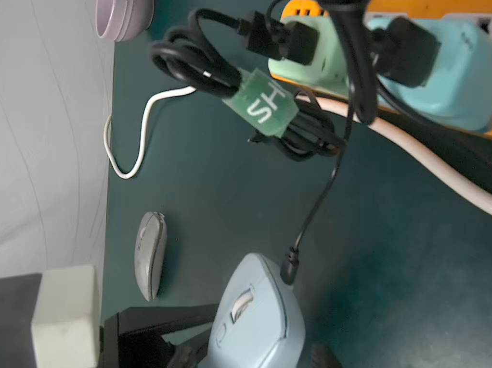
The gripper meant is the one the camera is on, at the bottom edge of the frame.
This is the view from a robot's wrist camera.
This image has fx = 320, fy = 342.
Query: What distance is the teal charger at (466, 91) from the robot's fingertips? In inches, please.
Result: It's 4.1 inches.
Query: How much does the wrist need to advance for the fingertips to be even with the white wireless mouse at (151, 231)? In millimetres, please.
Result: Around 279 millimetres to go.
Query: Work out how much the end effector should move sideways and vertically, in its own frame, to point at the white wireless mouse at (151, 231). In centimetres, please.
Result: It's 12.2 centimetres left and 14.8 centimetres down.
